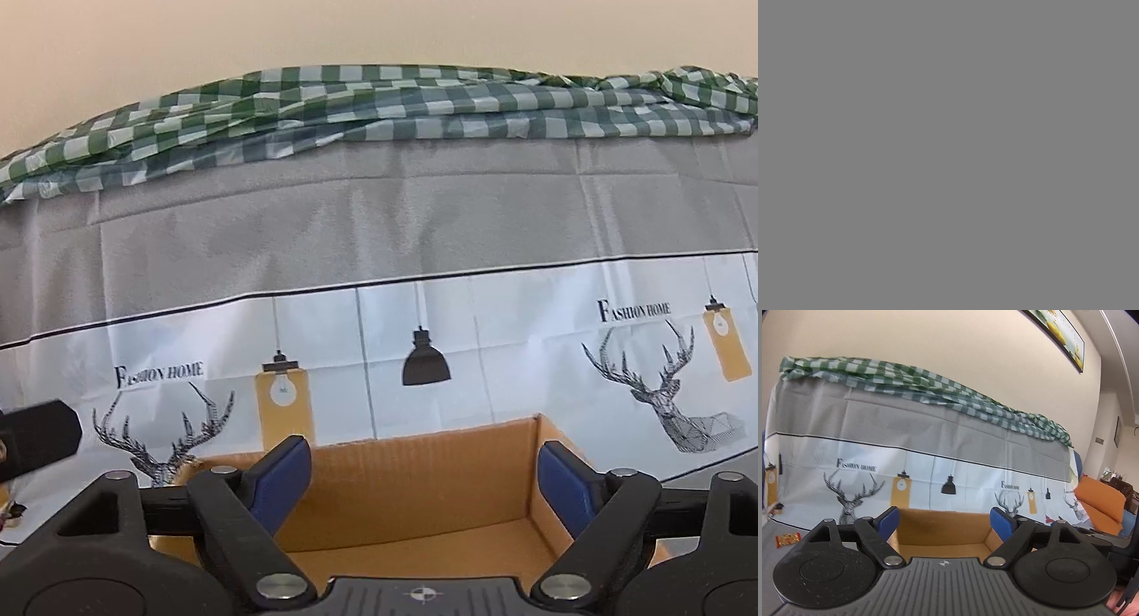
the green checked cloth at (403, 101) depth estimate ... 56.9 centimeters
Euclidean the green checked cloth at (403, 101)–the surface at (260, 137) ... 18.2 centimeters
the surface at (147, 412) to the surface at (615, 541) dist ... 54.7 centimeters
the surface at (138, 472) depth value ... 49.9 centimeters
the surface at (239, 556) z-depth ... 6.4 centimeters
